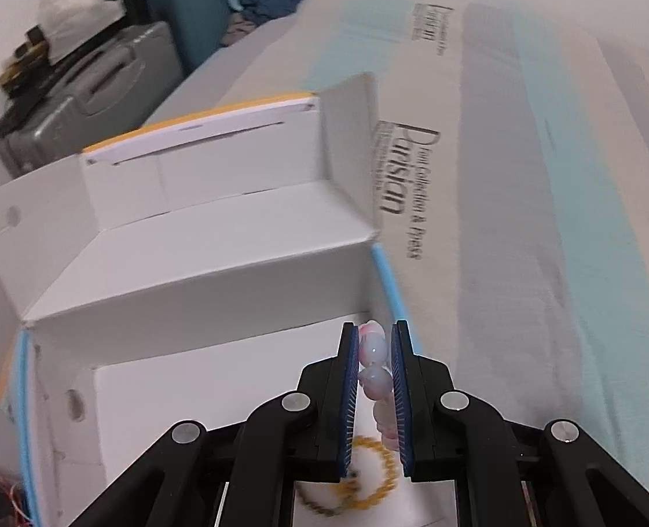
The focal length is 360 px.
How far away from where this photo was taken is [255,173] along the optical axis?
1.473 feet

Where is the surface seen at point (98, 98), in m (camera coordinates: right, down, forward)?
(-0.458, -0.311, 0.541)

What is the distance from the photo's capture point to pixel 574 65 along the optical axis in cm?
63.3

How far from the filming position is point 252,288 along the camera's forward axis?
280 millimetres

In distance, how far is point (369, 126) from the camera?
0.759ft

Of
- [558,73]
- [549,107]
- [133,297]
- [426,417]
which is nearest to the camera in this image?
[426,417]

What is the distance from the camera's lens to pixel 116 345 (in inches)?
12.03

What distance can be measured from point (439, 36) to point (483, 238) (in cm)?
61.4

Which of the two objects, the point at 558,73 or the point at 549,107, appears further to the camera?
the point at 558,73

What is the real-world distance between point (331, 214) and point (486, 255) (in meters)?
0.20

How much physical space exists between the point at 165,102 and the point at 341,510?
0.79 meters

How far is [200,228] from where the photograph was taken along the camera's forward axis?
0.35 m

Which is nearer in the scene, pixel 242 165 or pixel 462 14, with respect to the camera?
pixel 242 165

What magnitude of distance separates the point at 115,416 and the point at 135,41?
2.336 ft

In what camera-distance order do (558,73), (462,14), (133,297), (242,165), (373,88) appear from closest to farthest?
(373,88) → (133,297) → (242,165) → (558,73) → (462,14)

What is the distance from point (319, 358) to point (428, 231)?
0.20 meters

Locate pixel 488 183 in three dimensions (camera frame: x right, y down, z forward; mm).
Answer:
(225, -111, 448)

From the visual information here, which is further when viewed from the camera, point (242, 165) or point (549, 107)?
point (549, 107)

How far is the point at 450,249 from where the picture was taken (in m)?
0.39

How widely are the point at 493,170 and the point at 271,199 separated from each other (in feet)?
1.03

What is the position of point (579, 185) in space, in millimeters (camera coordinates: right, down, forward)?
(391, -120, 438)

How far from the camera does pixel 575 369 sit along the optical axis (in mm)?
294

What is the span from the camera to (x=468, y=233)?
1.318 ft
